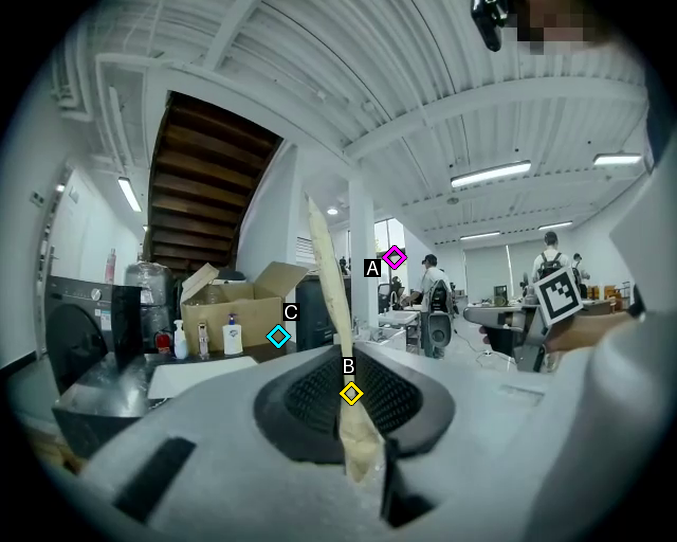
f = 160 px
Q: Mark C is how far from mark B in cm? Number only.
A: 97
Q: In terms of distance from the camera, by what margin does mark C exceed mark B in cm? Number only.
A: 82
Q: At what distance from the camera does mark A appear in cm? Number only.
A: 511
